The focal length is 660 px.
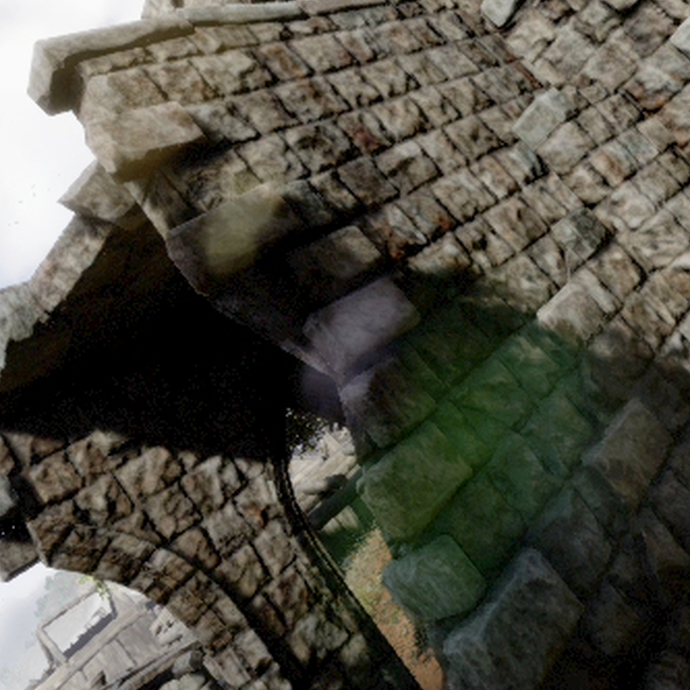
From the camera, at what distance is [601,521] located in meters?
4.10

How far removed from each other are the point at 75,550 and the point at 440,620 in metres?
3.48

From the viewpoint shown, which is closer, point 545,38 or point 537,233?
point 537,233

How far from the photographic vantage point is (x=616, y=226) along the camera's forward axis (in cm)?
582

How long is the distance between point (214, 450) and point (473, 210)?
136 inches

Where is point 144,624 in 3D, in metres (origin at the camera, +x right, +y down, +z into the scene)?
(-12.07, 16.32, 40.29)

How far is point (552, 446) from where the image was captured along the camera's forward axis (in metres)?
4.22

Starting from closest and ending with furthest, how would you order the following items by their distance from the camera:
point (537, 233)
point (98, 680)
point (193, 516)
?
point (537, 233) → point (193, 516) → point (98, 680)

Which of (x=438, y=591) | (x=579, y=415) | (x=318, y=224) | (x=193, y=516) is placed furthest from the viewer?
(x=193, y=516)

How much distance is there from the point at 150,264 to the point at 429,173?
2367mm

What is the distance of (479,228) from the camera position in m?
5.01

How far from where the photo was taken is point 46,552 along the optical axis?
5.58 metres

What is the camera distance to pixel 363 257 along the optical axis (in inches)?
163

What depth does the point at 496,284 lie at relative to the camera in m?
4.76

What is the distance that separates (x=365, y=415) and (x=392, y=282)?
92 cm

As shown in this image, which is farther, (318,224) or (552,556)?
(318,224)

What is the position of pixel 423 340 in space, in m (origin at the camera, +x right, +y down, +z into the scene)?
(0.46, -0.04, 4.16)

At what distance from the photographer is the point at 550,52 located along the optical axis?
6.77 m

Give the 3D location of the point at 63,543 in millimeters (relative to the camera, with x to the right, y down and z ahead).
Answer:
(-2375, 1640, 5561)

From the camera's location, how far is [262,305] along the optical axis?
384 cm

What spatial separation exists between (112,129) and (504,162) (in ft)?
11.1

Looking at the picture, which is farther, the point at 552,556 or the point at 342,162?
the point at 342,162

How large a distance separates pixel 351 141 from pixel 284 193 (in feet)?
3.28
